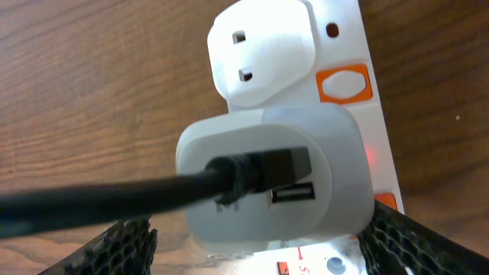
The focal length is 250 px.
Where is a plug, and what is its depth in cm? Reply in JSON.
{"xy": [260, 41], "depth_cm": 10.8}
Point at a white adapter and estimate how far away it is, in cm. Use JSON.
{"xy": [238, 228], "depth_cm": 8.1}
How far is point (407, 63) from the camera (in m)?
0.114
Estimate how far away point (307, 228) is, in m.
0.074
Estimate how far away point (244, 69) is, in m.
0.111
